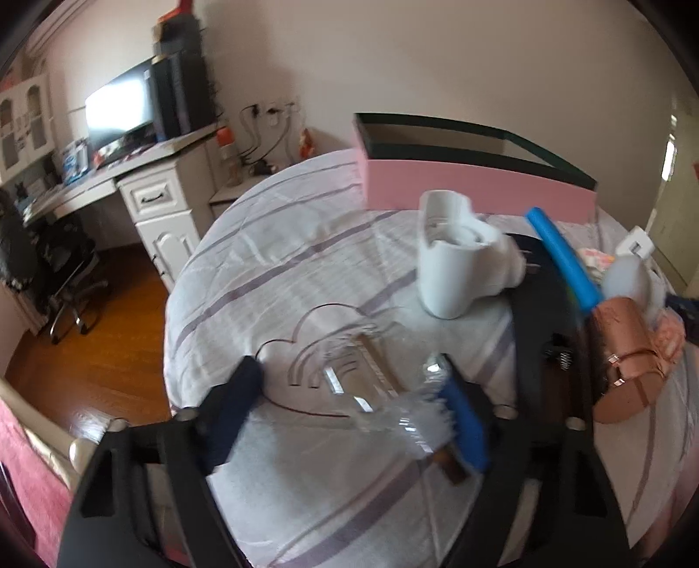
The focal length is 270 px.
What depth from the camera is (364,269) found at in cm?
16.1

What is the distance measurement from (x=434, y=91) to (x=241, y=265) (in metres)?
1.357

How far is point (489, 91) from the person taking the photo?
962 mm

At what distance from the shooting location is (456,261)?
0.104 meters

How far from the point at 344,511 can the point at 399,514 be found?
0.019 m

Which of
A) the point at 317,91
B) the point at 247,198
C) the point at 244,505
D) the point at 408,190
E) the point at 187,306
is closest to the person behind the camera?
the point at 244,505

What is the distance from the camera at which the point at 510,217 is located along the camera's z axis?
21.7cm

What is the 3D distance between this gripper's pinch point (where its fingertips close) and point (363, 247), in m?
0.079

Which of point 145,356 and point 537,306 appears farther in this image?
point 145,356

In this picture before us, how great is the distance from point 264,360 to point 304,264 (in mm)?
69

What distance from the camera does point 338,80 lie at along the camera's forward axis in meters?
0.973

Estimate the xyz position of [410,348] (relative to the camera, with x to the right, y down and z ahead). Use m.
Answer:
(0.031, 0.027, 0.118)

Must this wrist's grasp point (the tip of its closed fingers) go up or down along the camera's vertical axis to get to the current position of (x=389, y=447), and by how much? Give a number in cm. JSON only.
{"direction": "down", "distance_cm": 2.4}

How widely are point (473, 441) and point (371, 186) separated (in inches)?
7.66

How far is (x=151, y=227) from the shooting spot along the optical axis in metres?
0.844

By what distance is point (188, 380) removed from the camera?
11.0cm

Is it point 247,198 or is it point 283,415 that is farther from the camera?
point 247,198

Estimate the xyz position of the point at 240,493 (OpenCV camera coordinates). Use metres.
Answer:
(-0.039, 0.078, 0.075)

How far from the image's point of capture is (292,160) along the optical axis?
1.226 m

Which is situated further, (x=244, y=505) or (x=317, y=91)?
(x=317, y=91)

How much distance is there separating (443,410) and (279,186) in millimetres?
257

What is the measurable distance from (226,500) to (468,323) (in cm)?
13.8

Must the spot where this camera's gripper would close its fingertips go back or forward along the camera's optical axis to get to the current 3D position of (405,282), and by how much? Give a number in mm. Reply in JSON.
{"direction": "forward", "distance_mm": 21}

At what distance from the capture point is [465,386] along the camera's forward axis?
0.085 meters

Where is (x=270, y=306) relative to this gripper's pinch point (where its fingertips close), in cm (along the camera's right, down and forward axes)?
(-3.9, -2.5, 0.9)

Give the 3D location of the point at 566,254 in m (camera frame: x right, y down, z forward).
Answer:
(0.137, -0.021, 0.122)

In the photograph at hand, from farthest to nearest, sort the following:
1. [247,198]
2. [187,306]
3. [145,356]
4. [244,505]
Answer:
[145,356]
[247,198]
[187,306]
[244,505]
